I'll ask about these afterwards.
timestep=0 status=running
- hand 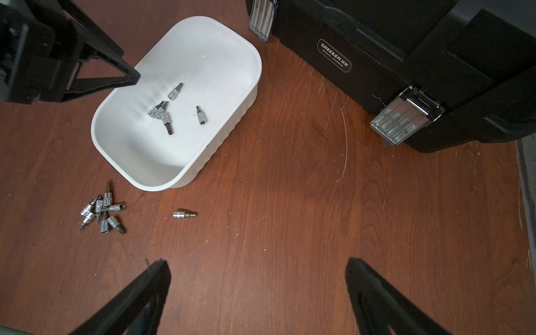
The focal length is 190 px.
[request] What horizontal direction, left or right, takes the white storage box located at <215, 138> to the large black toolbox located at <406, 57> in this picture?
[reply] right
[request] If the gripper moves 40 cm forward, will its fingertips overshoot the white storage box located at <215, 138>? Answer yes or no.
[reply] Yes.
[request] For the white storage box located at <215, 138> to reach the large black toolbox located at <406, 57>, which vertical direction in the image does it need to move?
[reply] up
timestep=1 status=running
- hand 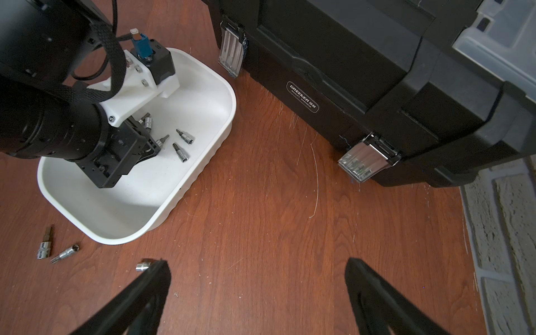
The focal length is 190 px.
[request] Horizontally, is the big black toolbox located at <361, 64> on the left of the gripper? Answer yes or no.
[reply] No.
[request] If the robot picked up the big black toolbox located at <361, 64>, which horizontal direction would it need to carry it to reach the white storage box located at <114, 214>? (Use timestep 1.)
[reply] left
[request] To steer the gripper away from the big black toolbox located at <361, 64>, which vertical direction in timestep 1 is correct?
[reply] down
